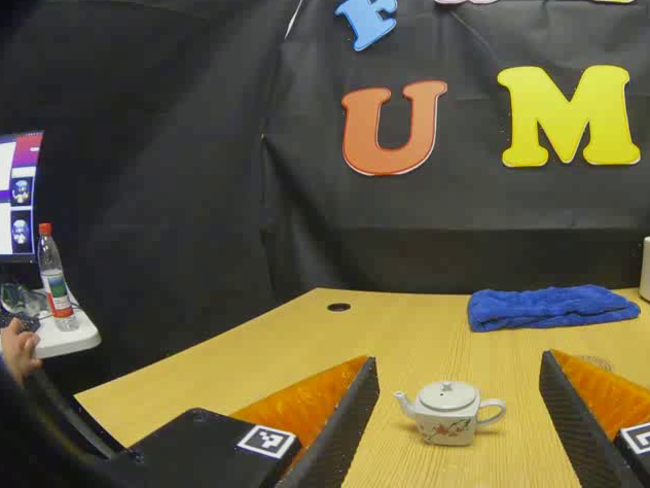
Q: Which one's further back, pixel (x=560, y=62) or the small white teapot at (x=450, y=412)?
A: Pixel (x=560, y=62).
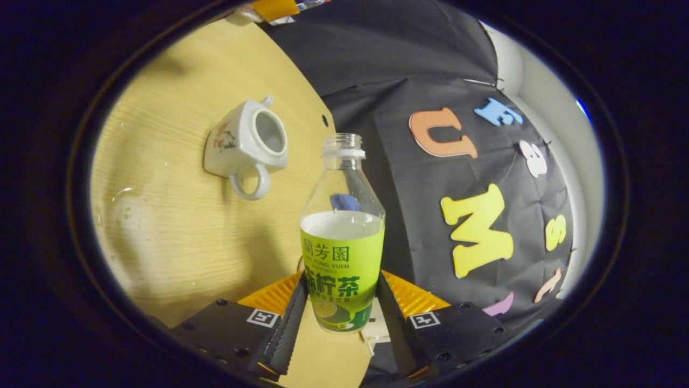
Q: Which one's further back, pixel (x=323, y=250) or pixel (x=385, y=84)?
A: Pixel (x=385, y=84).
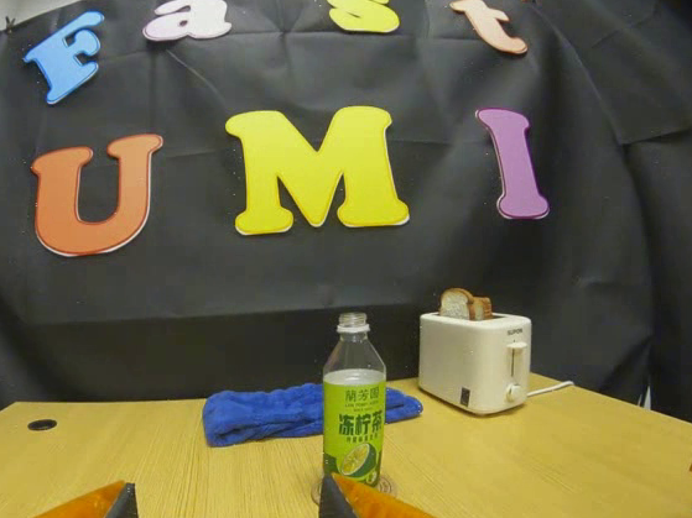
Q: Which one's further back, the blue towel at (x=300, y=412) or the bottle at (x=354, y=402)?
A: The blue towel.
